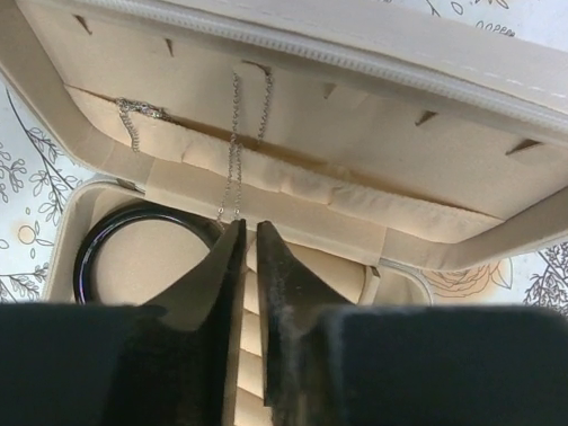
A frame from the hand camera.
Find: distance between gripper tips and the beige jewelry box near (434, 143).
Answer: 6.5 cm
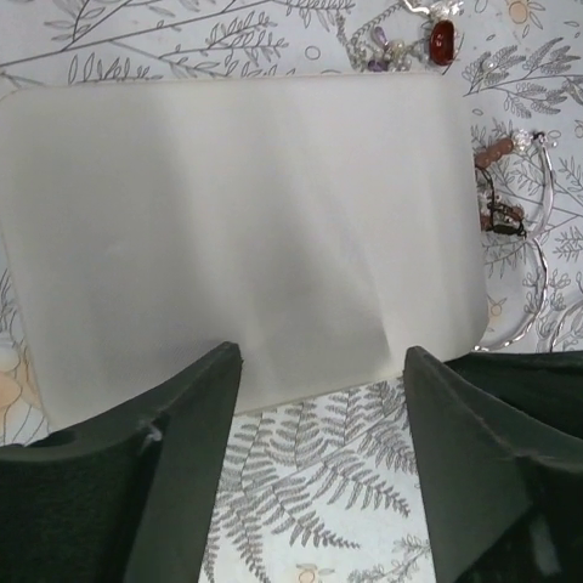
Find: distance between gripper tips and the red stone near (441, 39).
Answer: 15.8 cm
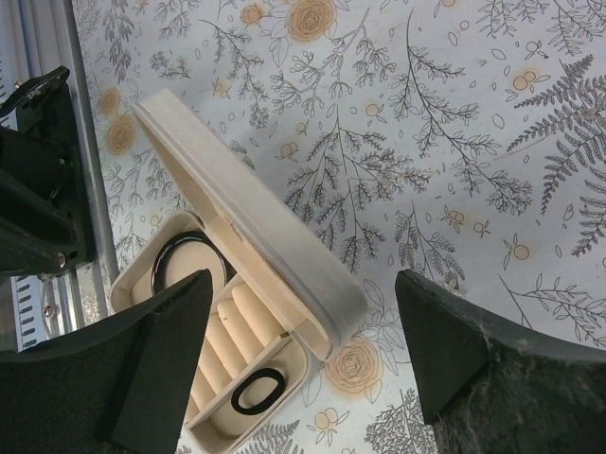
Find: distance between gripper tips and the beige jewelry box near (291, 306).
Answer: 9.3 cm
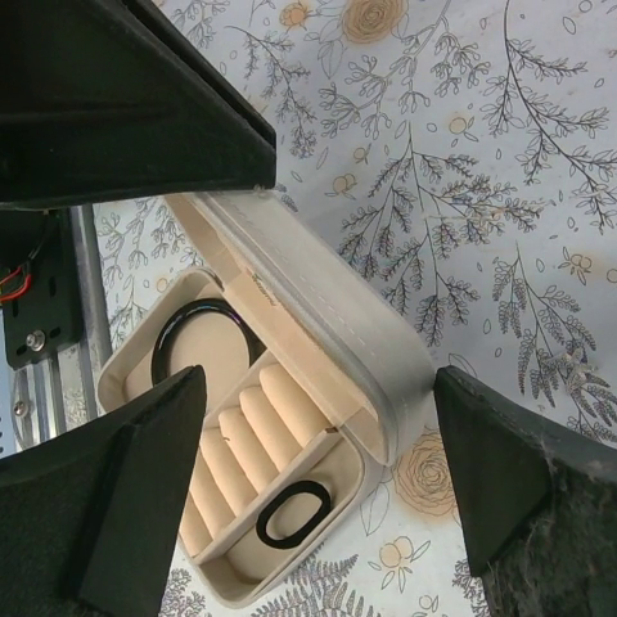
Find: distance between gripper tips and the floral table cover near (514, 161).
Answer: 16.4 cm
